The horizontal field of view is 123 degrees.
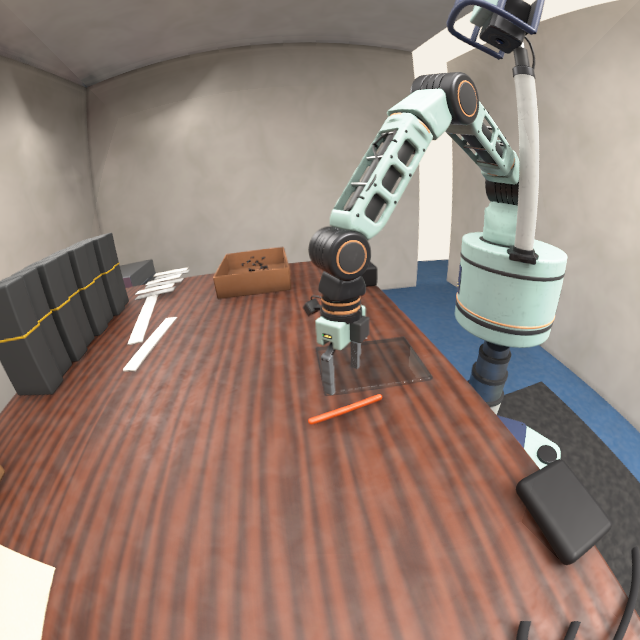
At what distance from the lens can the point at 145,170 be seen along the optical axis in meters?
2.287

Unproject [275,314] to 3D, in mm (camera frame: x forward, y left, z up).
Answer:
(1039, 156, 19)

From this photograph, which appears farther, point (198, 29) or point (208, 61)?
point (208, 61)

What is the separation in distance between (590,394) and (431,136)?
2150mm

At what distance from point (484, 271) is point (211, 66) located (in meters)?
2.954

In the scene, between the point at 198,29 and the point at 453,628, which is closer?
the point at 453,628

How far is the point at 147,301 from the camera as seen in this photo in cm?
123.9

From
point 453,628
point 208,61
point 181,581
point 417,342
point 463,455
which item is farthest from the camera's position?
point 208,61

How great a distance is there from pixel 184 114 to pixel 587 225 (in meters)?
3.426

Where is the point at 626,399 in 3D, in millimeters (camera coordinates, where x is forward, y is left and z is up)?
(1155, -1998, -518)

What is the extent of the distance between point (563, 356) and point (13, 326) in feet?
9.929

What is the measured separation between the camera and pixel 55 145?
1.502 m

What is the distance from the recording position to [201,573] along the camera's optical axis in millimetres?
291

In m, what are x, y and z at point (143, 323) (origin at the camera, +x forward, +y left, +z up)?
(1.024, 0.687, -0.014)

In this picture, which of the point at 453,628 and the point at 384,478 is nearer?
the point at 453,628

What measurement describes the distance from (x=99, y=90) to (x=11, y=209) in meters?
1.670

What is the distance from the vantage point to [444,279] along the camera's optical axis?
3.506 metres

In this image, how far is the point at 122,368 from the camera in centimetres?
76.5

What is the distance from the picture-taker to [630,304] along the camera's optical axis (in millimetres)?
1127

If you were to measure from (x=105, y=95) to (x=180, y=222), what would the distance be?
1686mm

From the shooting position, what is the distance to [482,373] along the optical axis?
0.924 m

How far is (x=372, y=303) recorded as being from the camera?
1.076 meters

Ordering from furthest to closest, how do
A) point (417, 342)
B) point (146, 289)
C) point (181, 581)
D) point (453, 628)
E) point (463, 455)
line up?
point (146, 289)
point (417, 342)
point (463, 455)
point (181, 581)
point (453, 628)
